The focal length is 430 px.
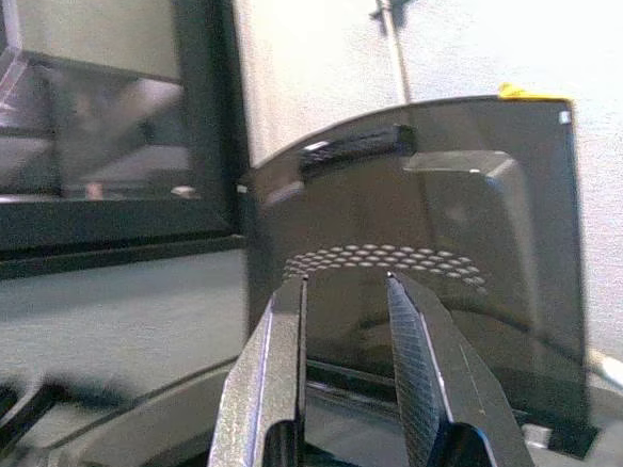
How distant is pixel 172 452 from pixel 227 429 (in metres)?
0.512

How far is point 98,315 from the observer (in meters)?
0.632

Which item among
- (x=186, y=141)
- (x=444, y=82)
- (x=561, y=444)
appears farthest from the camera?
(x=186, y=141)

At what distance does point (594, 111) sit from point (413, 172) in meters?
0.236

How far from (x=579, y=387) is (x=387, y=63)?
0.499m

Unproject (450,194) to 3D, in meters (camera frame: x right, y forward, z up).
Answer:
(0.122, 0.381, 0.034)

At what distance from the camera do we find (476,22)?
0.550m

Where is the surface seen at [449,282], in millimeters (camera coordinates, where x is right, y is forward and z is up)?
(122, 383, -43)

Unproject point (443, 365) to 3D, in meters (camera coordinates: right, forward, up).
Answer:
(0.023, 0.075, -0.023)

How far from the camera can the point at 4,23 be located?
0.659 m

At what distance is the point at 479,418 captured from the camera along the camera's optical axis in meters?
0.067

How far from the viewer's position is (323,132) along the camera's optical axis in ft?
1.586

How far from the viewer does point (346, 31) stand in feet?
2.282

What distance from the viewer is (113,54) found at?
0.765 metres

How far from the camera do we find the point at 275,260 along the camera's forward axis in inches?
21.81

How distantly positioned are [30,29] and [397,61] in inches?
22.91

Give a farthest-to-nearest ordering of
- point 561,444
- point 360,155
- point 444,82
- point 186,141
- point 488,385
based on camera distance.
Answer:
point 186,141 > point 444,82 > point 360,155 > point 561,444 > point 488,385

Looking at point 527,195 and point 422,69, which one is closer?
point 527,195

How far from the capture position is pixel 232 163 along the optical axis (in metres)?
0.843

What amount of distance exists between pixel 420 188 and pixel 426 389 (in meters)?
0.342

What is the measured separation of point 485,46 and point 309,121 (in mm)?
315

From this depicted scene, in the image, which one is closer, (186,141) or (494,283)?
(494,283)

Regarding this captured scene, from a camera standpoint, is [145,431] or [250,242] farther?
[250,242]
